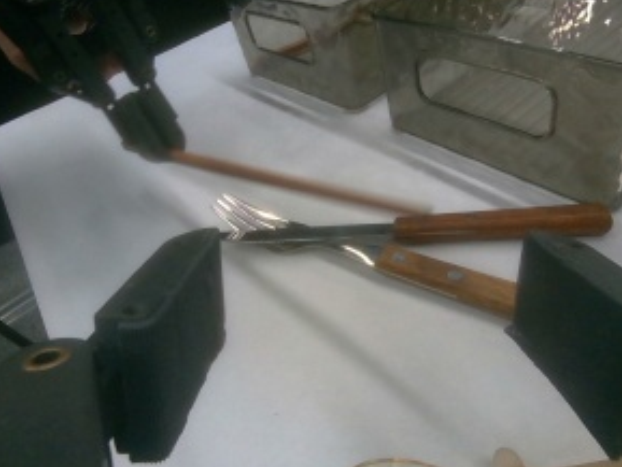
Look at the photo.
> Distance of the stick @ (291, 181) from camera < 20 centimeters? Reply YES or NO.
NO.
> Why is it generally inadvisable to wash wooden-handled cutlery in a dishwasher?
Heat and moisture can crack or warp the wood.
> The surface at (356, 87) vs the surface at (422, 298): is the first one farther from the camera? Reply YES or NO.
YES.
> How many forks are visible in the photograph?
One fork
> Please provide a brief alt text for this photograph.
Robotic grippers are positioned over a white work surface holding wooden-handled utensils and translucent containers.
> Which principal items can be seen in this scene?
Robotic grippers, a fork, another wooden-handled utensil, a thin wooden stick, translucent bins and a white table
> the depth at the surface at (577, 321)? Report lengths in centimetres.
8.0 centimeters from the camera.
